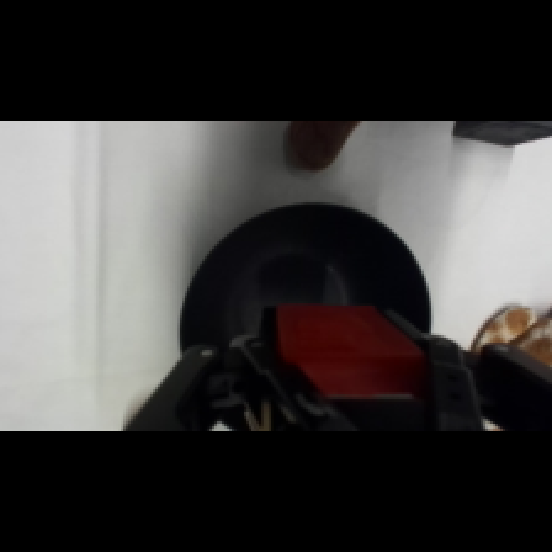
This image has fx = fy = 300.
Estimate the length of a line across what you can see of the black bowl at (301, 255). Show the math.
True size ≈ 14.6 cm
Edges: (193, 281), (417, 264)
Size in pixels = √((417 − 193)² + (281 − 264)²) = 225 px
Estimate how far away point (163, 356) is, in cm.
25.2
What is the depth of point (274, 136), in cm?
23.4
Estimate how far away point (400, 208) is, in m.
0.26
